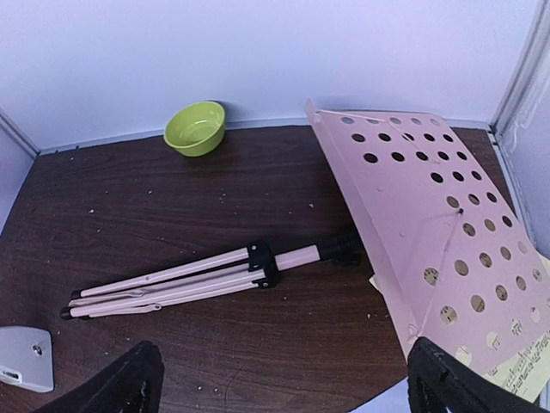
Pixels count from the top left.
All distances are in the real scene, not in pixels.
How far is point (223,144) from point (280,35)?
Answer: 21.3 cm
Which one is more in the foreground, point (196,288) or point (71,98)?
Answer: point (196,288)
Work out how far point (141,215) is from the camera's viewpoint.
Answer: 45.7 cm
Tell me the distance between point (468,206) and point (253,218).
Answer: 29.8 cm
Which is farther away in this picture, point (223,144) or point (280,35)?
Answer: point (223,144)
In terms of distance from the camera, does point (253,218) exceed point (468,206)?
Answer: yes
Point (196,288) and point (141,215): distance?
Answer: 21.0 cm
